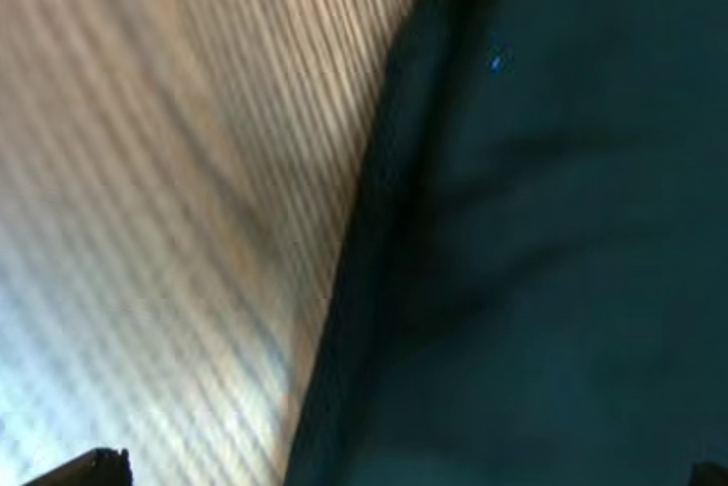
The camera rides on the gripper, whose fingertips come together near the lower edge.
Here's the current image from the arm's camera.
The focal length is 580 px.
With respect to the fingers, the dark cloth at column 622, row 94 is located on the right.
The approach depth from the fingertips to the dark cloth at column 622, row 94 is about 0.133m.
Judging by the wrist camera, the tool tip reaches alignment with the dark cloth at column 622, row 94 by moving up.
